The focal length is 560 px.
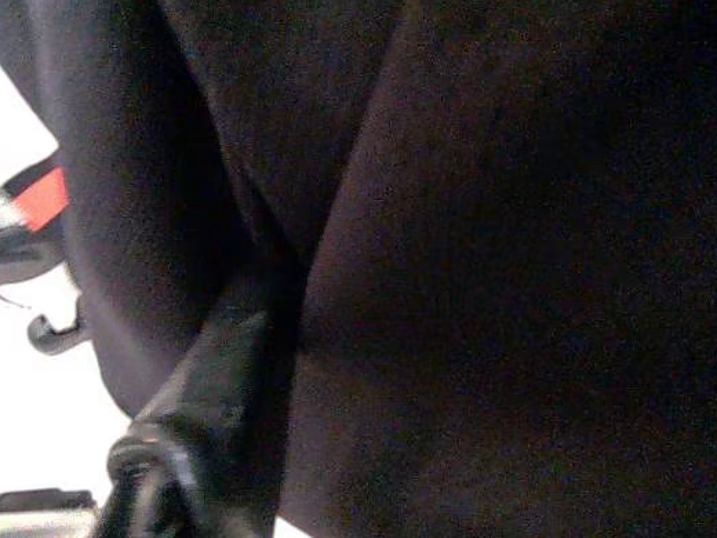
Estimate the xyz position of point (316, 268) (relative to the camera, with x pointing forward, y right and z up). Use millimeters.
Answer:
(80, -6, 0)

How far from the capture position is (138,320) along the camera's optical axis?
0.09 meters

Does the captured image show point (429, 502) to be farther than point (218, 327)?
Yes

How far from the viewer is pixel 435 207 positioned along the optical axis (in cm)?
6.4

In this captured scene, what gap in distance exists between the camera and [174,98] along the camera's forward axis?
0.251 ft

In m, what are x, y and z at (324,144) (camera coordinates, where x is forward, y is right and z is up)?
(0.071, -0.004, 0.016)

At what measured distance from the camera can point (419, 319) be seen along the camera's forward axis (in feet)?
0.24

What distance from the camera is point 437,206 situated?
0.06m

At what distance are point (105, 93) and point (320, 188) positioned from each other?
32mm

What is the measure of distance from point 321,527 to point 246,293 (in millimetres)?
60

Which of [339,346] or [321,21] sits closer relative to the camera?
[321,21]

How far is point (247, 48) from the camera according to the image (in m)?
0.07

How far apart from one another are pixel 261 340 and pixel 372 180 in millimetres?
24

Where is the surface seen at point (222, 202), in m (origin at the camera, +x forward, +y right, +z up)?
(0.086, -0.021, 0.010)

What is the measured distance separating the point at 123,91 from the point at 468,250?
0.05 m

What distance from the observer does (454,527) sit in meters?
0.09

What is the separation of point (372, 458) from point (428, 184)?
0.178 feet

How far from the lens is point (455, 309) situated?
7.1cm

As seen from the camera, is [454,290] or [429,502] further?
[429,502]

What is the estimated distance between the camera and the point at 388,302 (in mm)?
75
